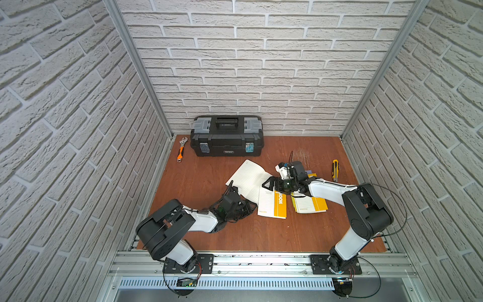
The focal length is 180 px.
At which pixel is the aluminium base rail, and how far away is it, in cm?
(234, 277), 73.1 cm
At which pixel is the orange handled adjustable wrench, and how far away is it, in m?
(180, 154), 1.108 m
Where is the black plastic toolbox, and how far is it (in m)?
(211, 135), 0.980 m
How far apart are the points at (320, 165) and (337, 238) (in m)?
0.407
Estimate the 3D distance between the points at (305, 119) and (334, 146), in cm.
25.8
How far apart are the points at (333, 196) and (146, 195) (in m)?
0.930
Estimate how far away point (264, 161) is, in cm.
109.8
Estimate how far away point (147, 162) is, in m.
1.004
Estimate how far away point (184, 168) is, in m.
1.064
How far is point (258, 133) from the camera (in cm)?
99.2
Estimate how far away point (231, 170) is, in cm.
105.5
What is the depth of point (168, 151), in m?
1.166
